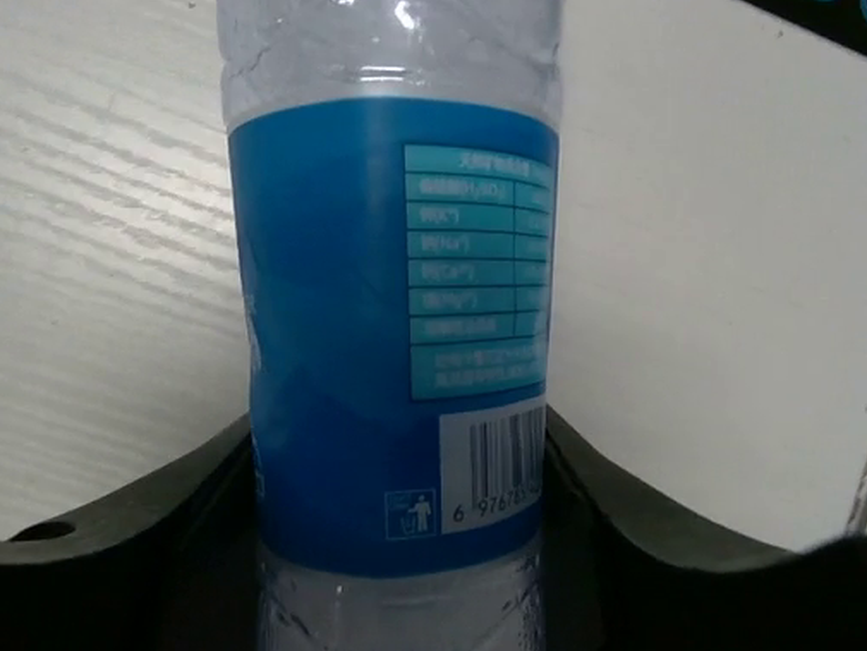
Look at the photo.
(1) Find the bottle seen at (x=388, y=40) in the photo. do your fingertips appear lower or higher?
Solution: lower
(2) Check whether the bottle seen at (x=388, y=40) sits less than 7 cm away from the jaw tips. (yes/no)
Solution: no
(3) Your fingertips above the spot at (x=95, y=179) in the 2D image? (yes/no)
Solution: no
